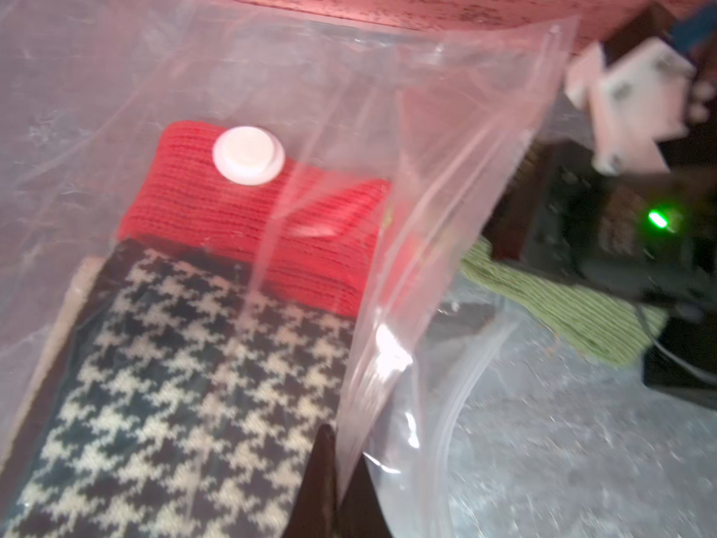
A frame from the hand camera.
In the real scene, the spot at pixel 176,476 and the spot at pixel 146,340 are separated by 0.075 m, point to point.
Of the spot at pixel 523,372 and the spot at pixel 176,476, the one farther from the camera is the spot at pixel 523,372.
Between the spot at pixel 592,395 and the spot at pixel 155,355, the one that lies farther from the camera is the spot at pixel 592,395.
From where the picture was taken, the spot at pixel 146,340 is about 0.178 m away.
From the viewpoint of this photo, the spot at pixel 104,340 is 0.176 m away.
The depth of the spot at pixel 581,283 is 0.182 m.
